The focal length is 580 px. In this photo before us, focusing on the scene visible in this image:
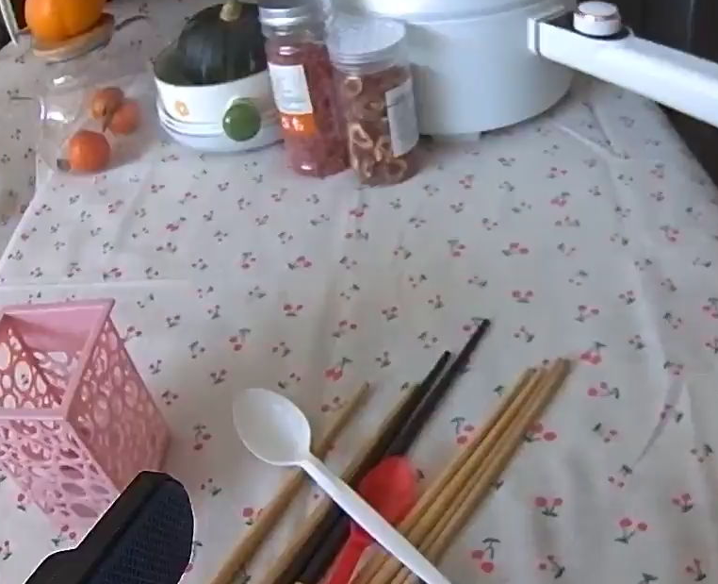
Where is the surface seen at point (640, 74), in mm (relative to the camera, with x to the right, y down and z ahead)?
(193, -153, 441)

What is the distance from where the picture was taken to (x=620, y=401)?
36.0 centimetres

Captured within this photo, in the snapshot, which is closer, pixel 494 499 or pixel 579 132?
pixel 494 499

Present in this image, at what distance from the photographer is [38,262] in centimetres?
54.3

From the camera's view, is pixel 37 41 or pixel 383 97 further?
pixel 37 41

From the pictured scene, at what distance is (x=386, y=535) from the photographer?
0.316 meters

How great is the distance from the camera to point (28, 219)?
0.592 metres

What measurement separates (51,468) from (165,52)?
43.7cm

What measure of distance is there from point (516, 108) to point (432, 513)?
359mm

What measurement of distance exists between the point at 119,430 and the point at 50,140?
396 mm

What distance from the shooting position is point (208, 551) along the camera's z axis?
337 mm

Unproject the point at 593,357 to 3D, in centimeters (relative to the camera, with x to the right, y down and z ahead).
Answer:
(13.5, 3.9, 38.8)

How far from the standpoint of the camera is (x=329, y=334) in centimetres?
44.0

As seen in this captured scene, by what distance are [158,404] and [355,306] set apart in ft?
0.468

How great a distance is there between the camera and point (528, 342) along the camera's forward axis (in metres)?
0.407

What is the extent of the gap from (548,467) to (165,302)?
28.7cm

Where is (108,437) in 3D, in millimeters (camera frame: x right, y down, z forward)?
(-127, 72, 327)

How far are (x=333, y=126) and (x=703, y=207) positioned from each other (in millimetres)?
294

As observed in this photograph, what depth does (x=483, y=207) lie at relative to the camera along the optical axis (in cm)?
51.0

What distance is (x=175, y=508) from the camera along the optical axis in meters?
0.104

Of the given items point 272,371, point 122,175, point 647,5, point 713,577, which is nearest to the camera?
point 713,577

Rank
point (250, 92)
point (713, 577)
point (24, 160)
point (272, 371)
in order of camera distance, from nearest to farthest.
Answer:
point (713, 577) → point (272, 371) → point (250, 92) → point (24, 160)

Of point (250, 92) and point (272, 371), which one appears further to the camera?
point (250, 92)
